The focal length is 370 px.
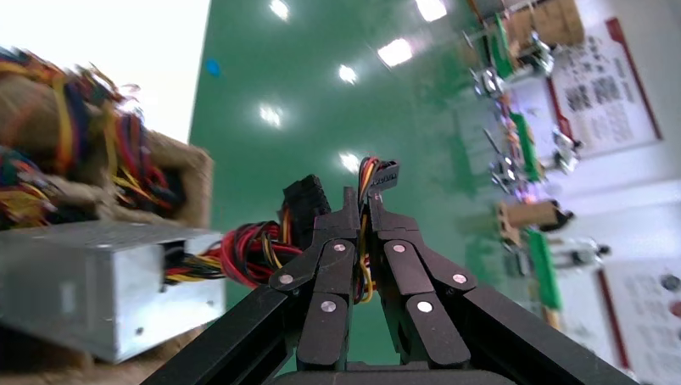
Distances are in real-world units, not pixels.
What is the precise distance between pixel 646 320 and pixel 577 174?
188.4 centimetres

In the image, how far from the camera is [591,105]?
483.6cm

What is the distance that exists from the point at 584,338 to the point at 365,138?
4098 mm

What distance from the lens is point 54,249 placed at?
0.256 metres

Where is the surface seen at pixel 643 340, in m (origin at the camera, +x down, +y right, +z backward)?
(1.729, 3.534, -4.273)

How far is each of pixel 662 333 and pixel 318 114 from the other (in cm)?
476.1

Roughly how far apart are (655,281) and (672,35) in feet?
9.626

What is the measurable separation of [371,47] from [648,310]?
4411mm

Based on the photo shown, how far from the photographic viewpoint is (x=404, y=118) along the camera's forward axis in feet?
10.729

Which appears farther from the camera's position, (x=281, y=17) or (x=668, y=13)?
(x=668, y=13)

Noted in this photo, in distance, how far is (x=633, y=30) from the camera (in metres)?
4.637

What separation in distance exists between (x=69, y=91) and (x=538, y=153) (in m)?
5.714

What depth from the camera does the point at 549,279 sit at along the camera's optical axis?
447.5 cm

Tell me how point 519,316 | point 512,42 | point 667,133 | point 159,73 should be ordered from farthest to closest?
point 512,42 → point 667,133 → point 159,73 → point 519,316

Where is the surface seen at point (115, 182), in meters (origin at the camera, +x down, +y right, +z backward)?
(-0.011, -0.246, -0.400)

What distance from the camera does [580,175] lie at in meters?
4.852

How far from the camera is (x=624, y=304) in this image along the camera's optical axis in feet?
14.510

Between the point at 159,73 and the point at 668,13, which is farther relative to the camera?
the point at 668,13

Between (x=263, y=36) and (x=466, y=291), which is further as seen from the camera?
(x=263, y=36)

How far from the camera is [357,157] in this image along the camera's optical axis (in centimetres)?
250.5

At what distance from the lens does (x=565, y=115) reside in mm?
5009

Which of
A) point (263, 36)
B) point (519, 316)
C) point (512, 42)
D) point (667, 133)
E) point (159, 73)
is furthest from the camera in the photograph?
point (512, 42)

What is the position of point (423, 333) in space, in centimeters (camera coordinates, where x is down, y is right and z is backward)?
(3.1, 1.8, -8.1)
